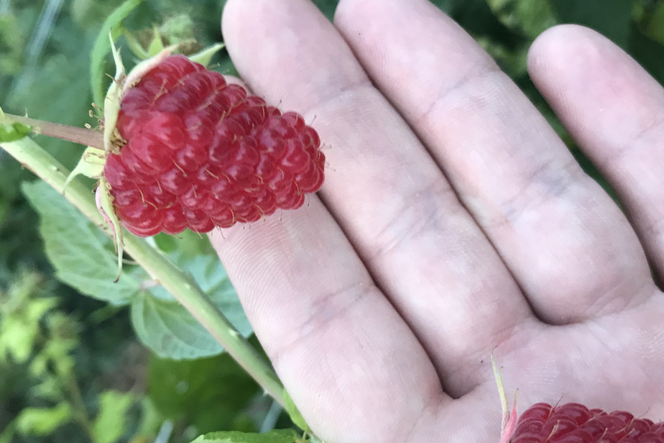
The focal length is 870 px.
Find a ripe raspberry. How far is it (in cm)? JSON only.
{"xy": [203, 153], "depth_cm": 13.8}
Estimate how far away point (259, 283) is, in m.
0.170
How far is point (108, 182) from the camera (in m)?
0.136
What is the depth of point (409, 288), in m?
0.181
